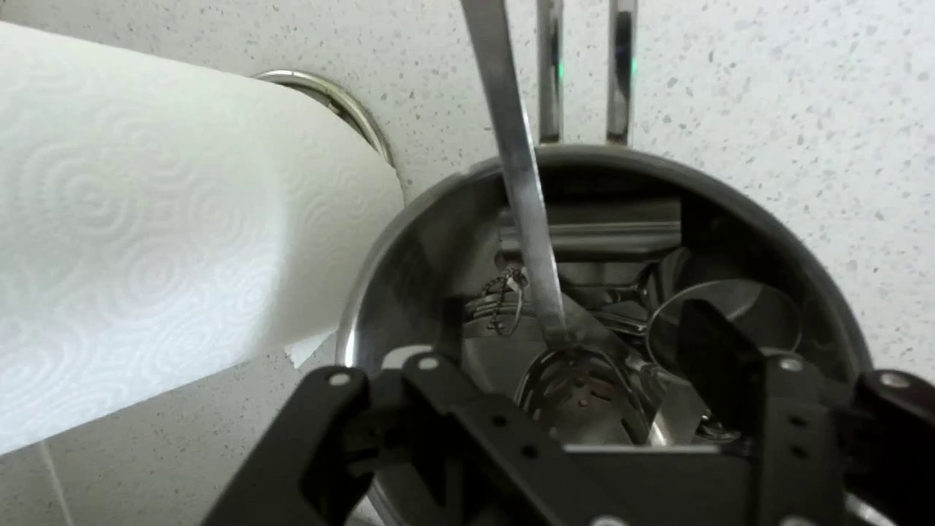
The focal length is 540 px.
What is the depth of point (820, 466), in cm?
8.4
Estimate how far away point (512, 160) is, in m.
0.156
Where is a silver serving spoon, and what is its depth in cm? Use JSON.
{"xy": [524, 183], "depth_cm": 15.8}
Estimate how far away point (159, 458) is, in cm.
39.4
